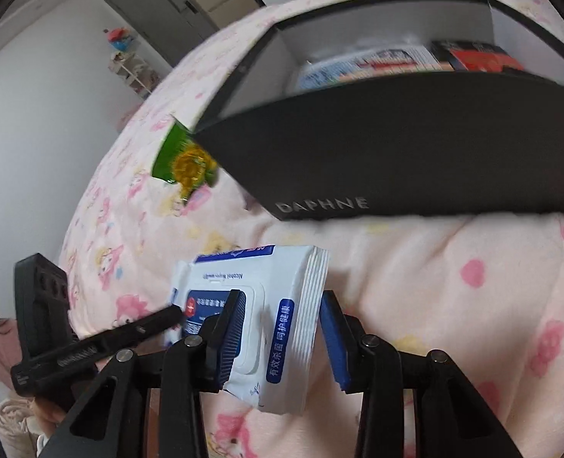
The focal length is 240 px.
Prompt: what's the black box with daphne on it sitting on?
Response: a pink and white patterned cloth

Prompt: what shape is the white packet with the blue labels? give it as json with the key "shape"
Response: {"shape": "rectangular"}

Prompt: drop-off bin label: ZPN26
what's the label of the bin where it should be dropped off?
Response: ZPN26

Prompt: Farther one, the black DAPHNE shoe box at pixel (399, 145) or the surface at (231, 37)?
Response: the surface at (231, 37)

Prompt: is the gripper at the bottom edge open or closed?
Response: it's open

